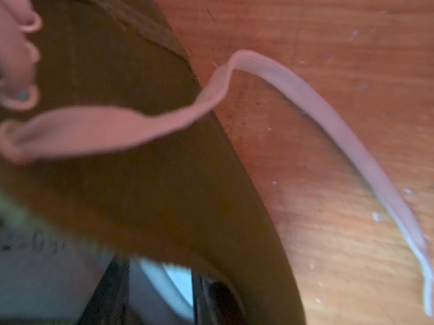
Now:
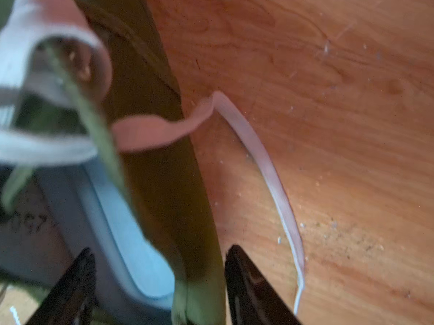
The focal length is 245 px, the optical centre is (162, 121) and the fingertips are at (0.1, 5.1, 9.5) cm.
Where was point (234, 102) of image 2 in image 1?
[266, 51]
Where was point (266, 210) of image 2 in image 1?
[347, 179]
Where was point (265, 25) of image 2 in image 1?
out of view
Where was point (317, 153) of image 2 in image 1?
[410, 85]
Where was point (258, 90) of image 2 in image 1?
[299, 23]
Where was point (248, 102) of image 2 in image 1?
[288, 42]
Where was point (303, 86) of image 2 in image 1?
out of view
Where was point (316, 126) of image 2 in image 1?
[401, 48]
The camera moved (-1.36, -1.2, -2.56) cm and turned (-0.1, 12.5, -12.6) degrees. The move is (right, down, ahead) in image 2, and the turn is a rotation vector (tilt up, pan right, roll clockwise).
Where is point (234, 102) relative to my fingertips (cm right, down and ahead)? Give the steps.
In image 1: (266, 51)
Lens distortion: small
Corrected for the turn = (266, 51) rotated by (0.1, -12.5, 12.6) degrees = (219, 73)
Disparity in y = 73 - 102 = -29 px
Pixels from centre = 73 - 121 = -48 px
Depth = (focal length · move down - pixels from centre · move ahead) / disparity = (245 · (-1.2) - (-48) · (-2.56)) / (-29) = (-294 - 122.88) / (-29) = -416.88 / (-29) = 14.4 cm
Right of the camera = (x - centre x) · depth / focal length = (234 - 162) · 14.4 / 245 = 4.2 cm
Down from the camera = (y - centre y) · depth / focal length = (102 - 121) · 14.4 / 245 = -1.1 cm
Offset = (right, down, depth) - fingertips = (4.2, -1.1, 14.4) - (0.1, 5.1, 9.5) = (4.1, -6.2, 4.9) cm
Between the fingers? no
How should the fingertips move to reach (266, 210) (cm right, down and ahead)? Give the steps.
In image 1: (347, 179)
Lens distortion: small
Corrected for the turn = (347, 179) rotated by (0.1, -12.5, 12.6) degrees = (260, 201)
Disparity in y = 201 - 210 = -9 px, too small to triangulate
Depth ≈ 15.6 cm
Right of the camera ≈ 6.6 cm
Down from the camera ≈ 5.3 cm
Offset = (right, down, depth) - fingertips = (6.6, 5.3, 15.6) - (0.1, 5.1, 9.5) = (6.5, 0.2, 6.1) cm
Between the fingers? no
